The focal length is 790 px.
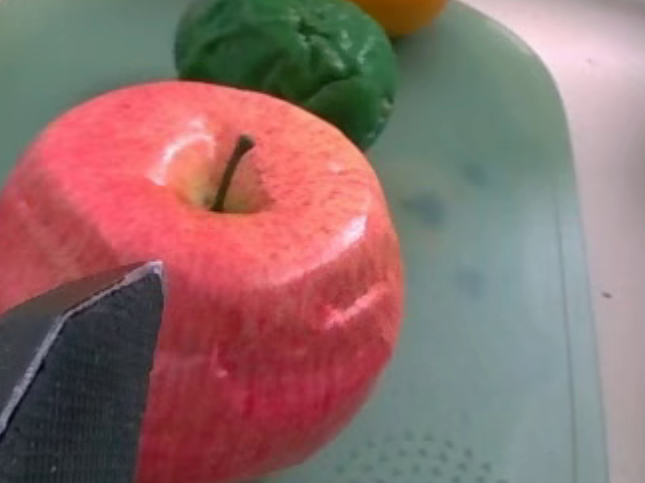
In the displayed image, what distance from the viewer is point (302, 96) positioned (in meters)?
0.21

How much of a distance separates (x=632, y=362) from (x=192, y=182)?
158 millimetres

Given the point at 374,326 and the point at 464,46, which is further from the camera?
the point at 464,46

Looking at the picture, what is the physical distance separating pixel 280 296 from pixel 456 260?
13.1 cm

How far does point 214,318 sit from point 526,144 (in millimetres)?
209

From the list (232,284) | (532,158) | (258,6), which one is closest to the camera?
(232,284)

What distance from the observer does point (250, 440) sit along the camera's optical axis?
0.13 metres

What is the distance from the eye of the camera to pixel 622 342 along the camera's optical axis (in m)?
0.24

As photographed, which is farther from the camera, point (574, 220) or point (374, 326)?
point (574, 220)

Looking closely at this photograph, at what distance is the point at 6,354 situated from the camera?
2.85 inches

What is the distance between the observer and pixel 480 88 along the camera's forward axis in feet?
1.04

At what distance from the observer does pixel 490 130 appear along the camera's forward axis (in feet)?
0.98

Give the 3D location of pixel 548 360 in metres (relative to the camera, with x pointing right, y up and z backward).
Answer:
(0.066, -0.035, -0.228)

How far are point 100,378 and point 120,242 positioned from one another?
0.04m

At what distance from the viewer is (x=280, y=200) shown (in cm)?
13.8

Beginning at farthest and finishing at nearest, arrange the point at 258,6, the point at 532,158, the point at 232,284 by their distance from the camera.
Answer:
the point at 532,158
the point at 258,6
the point at 232,284

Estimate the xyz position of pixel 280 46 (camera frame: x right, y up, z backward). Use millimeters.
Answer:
(-11, 52, -209)

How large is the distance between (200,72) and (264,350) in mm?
114

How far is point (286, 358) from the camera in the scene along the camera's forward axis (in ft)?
0.42

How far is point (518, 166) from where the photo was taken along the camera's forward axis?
0.29m

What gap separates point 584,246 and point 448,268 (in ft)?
0.19

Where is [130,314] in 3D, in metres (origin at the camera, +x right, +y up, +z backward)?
(-0.022, -0.008, -0.092)

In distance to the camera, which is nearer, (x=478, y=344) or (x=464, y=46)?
(x=478, y=344)
